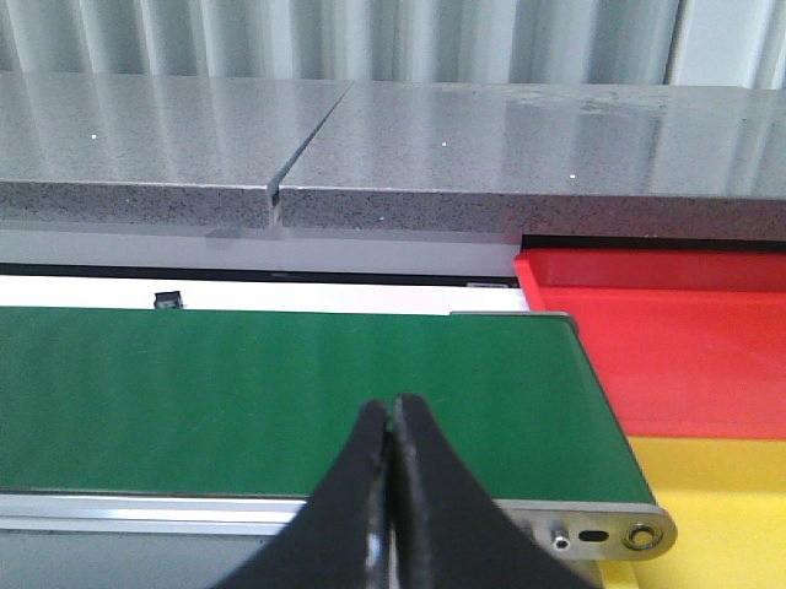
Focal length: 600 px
(1) Looking at this frame, how far are the fingertips from the yellow plastic tray @ (721, 487)? Tell me briefly.
Solution: Approximately 29.4 centimeters.
(2) Determine whether the red plastic tray @ (683, 328) is within 30 centimeters of the end-effector fingertips.
Solution: No
